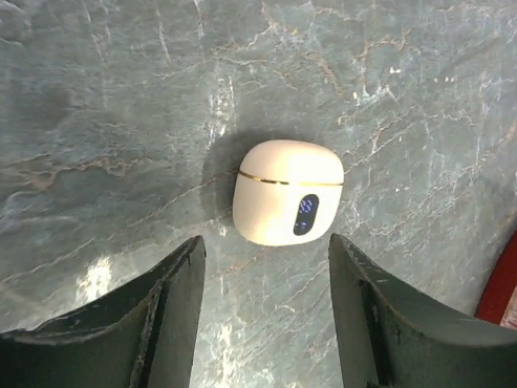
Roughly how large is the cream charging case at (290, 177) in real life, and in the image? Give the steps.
Physical size ≈ 4.3 cm
Opposite edges: (279, 245), (296, 141)
Size in pixels = sqrt((296 - 279)^2 + (245 - 141)^2) = 105 px
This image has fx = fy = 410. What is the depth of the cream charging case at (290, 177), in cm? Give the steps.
Distance from the camera = focal length * physical size / size in pixels = 410 * 4.3 / 105 = 16.8 cm
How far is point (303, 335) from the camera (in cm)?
23.7
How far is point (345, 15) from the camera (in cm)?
18.8
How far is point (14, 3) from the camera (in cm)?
10.8
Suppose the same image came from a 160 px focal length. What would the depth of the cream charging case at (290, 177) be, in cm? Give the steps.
Distance from the camera = focal length * physical size / size in pixels = 160 * 4.3 / 105 = 6.6 cm
